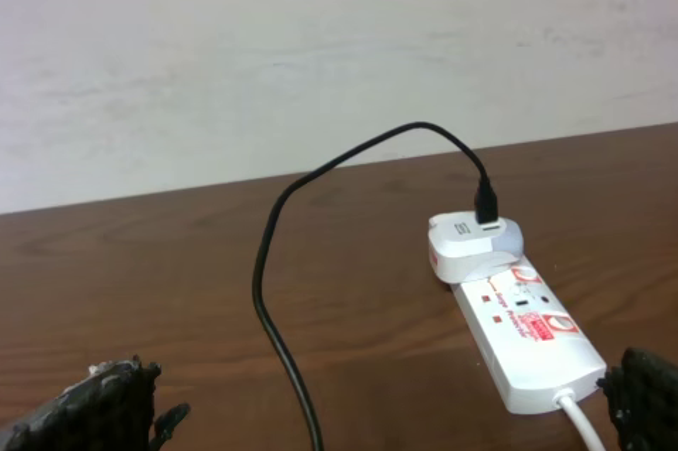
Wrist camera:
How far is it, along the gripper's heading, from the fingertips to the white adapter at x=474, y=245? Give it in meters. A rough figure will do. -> 0.23 meters.
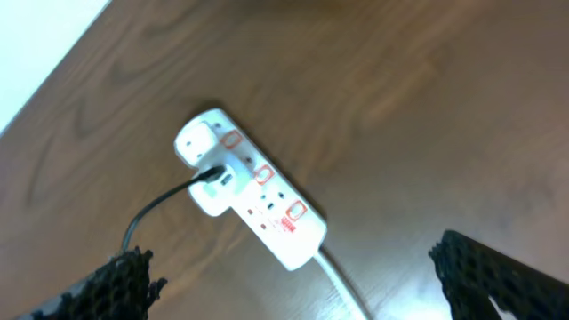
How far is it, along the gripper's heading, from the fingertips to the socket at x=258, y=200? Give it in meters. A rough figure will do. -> 0.20 meters.
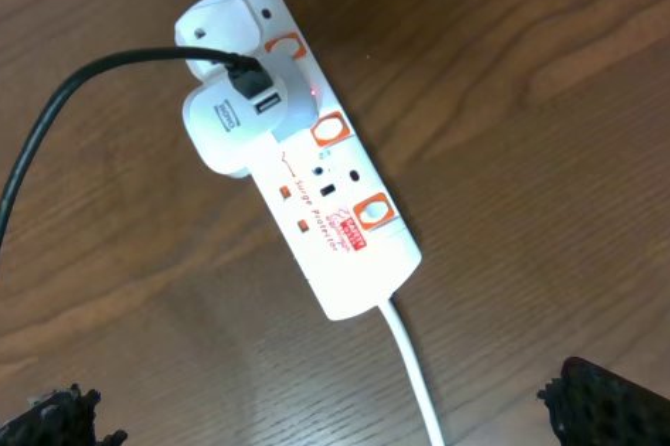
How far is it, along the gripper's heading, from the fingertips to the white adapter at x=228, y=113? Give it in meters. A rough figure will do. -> 0.17 meters.
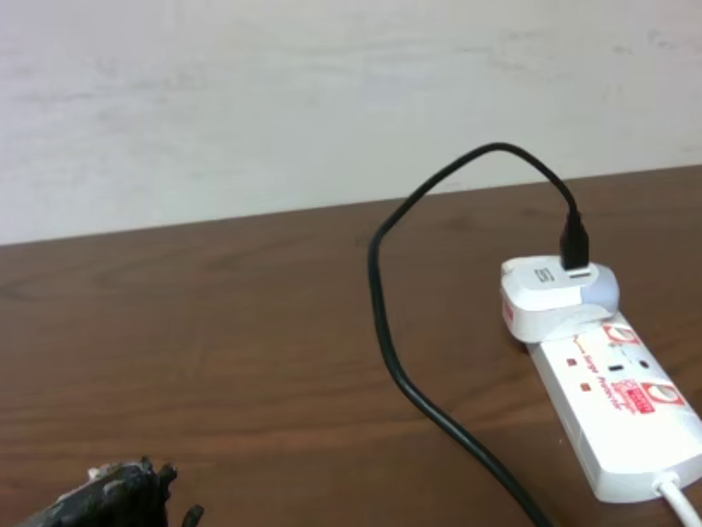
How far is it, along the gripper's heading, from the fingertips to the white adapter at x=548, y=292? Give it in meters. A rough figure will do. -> 0.23 meters.
